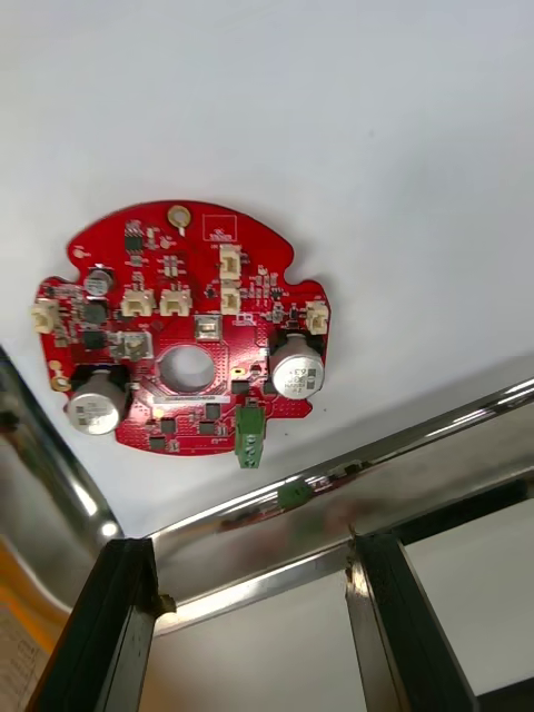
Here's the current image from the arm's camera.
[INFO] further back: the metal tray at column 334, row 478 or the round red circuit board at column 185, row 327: The metal tray
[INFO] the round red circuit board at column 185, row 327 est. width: 9.0 cm
